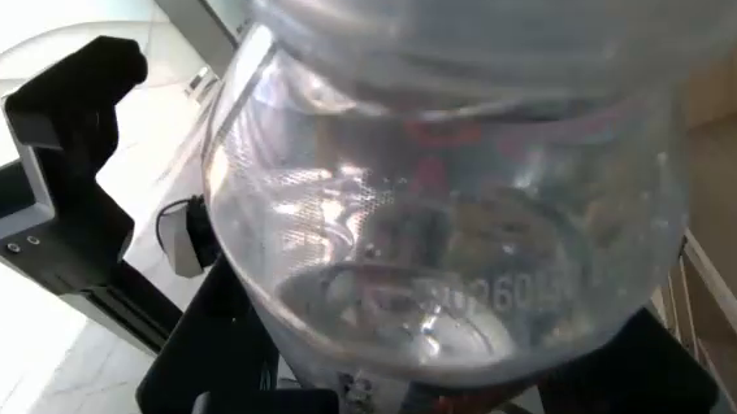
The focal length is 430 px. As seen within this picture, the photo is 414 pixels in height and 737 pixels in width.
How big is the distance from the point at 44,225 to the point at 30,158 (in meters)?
0.06

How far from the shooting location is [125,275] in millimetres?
334

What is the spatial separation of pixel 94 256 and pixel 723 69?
848 millimetres

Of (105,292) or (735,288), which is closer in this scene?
(105,292)

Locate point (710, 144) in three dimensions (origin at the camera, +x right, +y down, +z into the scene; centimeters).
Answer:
(56.0, -10.3, 70.1)

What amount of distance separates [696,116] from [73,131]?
0.86m

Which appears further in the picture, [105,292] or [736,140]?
[736,140]

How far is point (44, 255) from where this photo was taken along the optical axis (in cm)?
28.6

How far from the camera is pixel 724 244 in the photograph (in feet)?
1.90

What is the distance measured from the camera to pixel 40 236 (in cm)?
27.4

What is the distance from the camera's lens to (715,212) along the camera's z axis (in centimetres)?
61.6

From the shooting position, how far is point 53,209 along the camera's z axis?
25.4 centimetres

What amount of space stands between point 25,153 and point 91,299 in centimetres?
15.9

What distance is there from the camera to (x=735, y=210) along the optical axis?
60.4cm

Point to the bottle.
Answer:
(446, 209)

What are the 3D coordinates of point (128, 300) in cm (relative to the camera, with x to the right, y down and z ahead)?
(-19.9, 7.8, 34.2)

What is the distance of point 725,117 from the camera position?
27.72 inches
